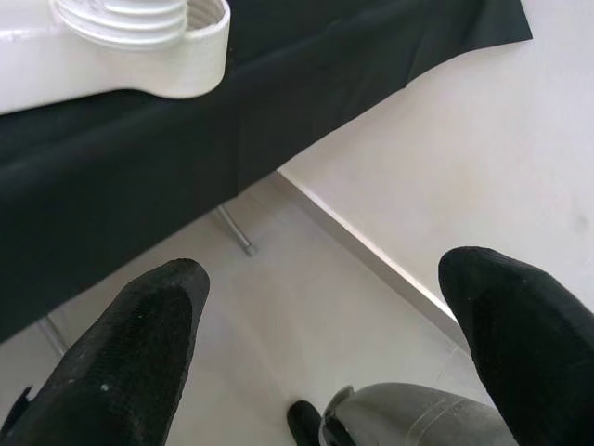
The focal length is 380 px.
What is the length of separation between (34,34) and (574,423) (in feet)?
0.76

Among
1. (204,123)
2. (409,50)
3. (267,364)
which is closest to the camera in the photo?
(204,123)

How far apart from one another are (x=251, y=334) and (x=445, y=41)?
2.218 ft

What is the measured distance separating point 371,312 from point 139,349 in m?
0.91

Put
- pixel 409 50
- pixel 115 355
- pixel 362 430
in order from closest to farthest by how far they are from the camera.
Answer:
pixel 115 355 < pixel 362 430 < pixel 409 50

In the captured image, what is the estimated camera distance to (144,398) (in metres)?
0.06

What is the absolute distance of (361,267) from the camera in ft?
3.25

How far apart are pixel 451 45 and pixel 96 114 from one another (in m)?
0.47

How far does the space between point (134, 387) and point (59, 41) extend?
0.18 metres

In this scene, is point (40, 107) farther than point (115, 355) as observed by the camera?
Yes

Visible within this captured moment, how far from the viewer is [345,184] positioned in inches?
34.54

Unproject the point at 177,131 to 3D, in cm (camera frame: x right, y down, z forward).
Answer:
(-7.9, -6.0, 24.4)

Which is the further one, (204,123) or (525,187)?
(525,187)

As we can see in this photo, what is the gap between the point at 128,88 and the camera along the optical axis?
21.8cm

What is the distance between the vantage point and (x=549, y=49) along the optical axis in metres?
0.48

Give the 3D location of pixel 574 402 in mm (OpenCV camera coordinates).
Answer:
(44, 28, 60)

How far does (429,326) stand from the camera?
0.94m

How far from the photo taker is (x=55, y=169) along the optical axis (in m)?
0.20

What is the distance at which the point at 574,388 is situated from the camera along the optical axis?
2.37 inches

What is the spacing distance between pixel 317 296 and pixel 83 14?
80.6 centimetres

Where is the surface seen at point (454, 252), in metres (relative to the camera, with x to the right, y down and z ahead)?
(0.042, 0.008, 0.102)

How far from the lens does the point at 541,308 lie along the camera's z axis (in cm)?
6.9
